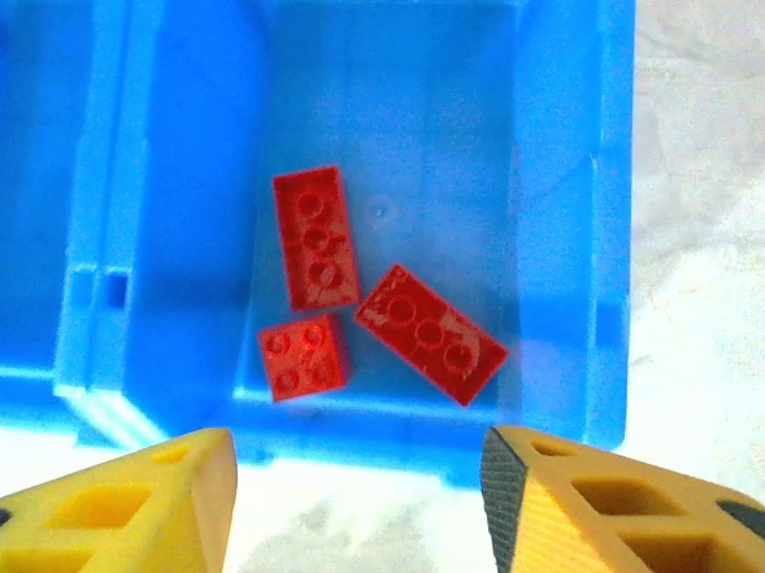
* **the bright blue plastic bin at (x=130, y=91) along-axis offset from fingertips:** 10 cm
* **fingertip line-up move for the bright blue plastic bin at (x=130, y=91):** left 7 cm, up 5 cm
